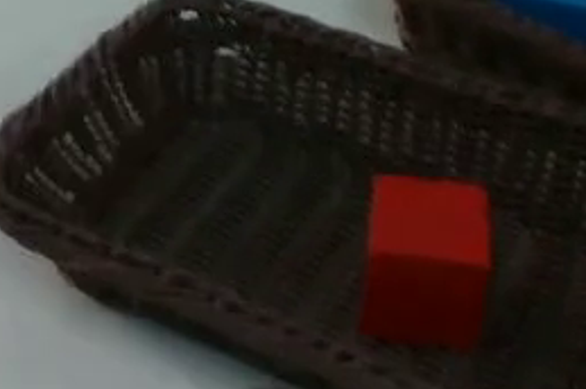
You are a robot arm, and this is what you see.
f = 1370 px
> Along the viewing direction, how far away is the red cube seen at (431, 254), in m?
Approximately 0.545 meters
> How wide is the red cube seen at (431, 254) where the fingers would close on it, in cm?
Approximately 4.7 centimeters
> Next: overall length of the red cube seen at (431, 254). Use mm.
Approximately 69 millimeters
